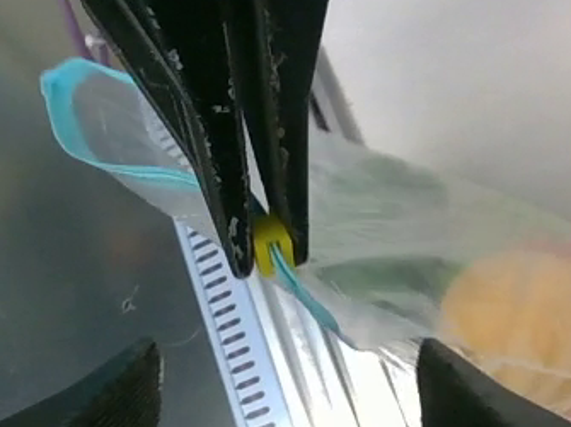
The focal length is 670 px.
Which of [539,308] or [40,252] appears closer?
[539,308]

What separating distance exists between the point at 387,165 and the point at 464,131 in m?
0.056

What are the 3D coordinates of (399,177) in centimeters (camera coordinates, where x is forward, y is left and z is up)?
(46.2, -7.8, 2.4)

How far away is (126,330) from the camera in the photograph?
50.5 centimetres

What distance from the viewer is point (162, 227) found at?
520 millimetres

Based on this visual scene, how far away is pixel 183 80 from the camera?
0.131 meters

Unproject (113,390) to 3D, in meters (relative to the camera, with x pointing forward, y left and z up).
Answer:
(0.110, 0.029, -0.030)

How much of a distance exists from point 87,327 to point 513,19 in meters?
0.386

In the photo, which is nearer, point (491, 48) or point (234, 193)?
point (234, 193)

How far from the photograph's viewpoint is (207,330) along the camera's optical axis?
19.04 inches

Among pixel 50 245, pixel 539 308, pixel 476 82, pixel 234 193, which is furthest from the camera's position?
pixel 50 245

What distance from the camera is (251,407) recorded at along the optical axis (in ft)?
1.501

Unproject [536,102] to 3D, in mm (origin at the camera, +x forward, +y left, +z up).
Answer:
(446, -165, 72)

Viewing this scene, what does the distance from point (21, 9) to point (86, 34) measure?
0.300ft

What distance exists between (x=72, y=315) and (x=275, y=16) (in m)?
0.447

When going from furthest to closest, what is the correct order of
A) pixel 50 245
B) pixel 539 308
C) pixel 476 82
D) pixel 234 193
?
pixel 50 245, pixel 476 82, pixel 539 308, pixel 234 193

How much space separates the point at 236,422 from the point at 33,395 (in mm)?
176

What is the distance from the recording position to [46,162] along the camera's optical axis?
0.580 meters

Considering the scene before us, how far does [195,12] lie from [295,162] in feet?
0.134

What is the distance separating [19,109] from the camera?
604 millimetres

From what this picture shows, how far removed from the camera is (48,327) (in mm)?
532

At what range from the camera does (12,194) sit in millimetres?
581

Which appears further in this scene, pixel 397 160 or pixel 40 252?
pixel 40 252
